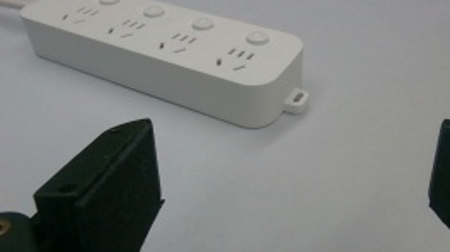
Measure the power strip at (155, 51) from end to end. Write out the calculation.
Actual size ≈ 19.9 cm
Endpoints: (24, 19), (300, 88)
Size in the image = sqrt((300 - 24)^2 + (88 - 19)^2) = 284 px
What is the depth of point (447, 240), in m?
0.173
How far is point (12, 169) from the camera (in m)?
0.201
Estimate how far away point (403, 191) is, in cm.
19.5
